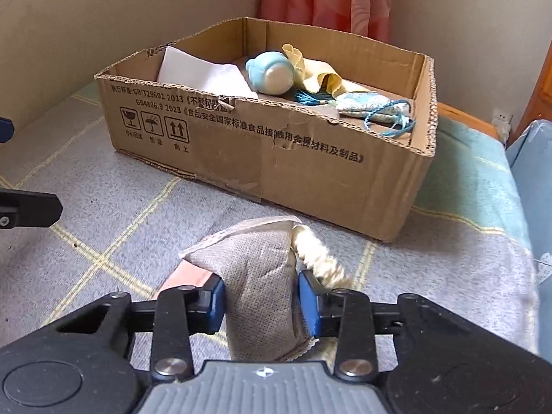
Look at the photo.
### Find the true width of the pale blue round toy at x=269, y=74. Answer in cm. Just the number.
4.8

### checking depth order, the cardboard box at x=275, y=154 or the blue drawstring pouch at x=368, y=106 nearer the camera?
cardboard box

### For this image, determine the depth of the pale blue round toy at x=269, y=74. Answer in cm. Just the number.
28.9

